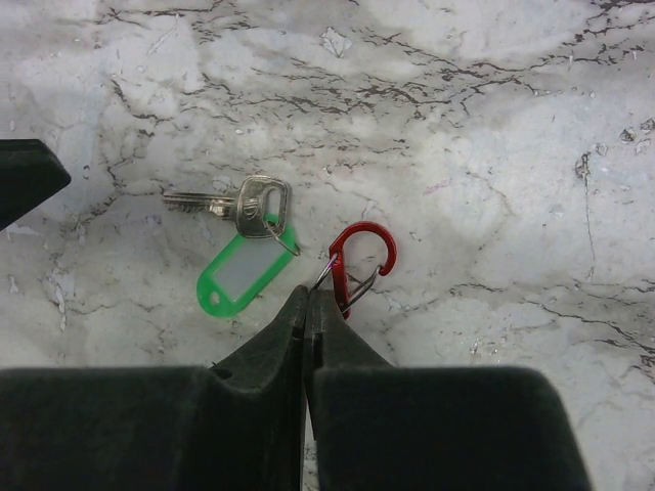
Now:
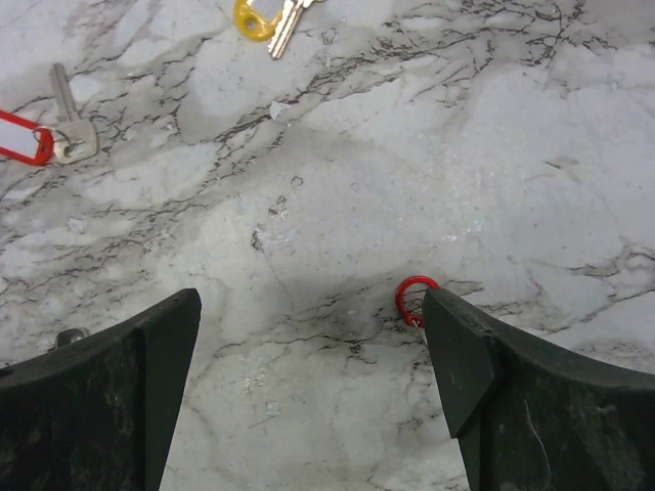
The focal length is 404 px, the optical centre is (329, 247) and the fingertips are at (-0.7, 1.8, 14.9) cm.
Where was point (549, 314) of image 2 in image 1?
out of view
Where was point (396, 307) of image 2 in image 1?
out of view
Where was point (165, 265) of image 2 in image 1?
[437, 146]
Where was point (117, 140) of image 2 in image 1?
out of view
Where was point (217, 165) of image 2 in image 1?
[578, 38]
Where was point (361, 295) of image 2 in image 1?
out of view
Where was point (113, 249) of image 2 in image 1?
[373, 94]
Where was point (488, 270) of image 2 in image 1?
out of view
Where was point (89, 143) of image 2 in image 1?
out of view
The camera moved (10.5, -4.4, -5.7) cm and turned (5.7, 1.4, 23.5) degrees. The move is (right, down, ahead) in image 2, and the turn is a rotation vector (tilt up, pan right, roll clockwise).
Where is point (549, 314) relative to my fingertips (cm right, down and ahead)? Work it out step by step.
Same point in image 1: out of view, so can't triangulate
Estimated depth ~ 18.6 cm
Right of the camera = (x - centre x) * depth / focal length = (549 - 329) * 18.6 / 404 = 10.1 cm
Down from the camera = (y - centre y) * depth / focal length = (314 - 247) * 18.6 / 404 = 3.1 cm
From the fingertips = (right, down, depth) - fingertips = (10.1, 3.1, 18.6) - (-0.7, 1.8, 14.9) = (10.8, 1.3, 3.7) cm
Between the fingers? no
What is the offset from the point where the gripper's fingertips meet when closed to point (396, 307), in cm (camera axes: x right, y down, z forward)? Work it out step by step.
Same point in image 1: out of view, so can't triangulate
Estimated depth ~ 19.4 cm
Right of the camera = (x - centre x) * depth / focal length = (396 - 329) * 19.4 / 404 = 3.2 cm
Down from the camera = (y - centre y) * depth / focal length = (307 - 247) * 19.4 / 404 = 2.9 cm
From the fingertips = (right, down, depth) - fingertips = (3.2, 2.9, 19.4) - (-0.7, 1.8, 14.9) = (3.9, 1.1, 4.5) cm
Between the fingers? no
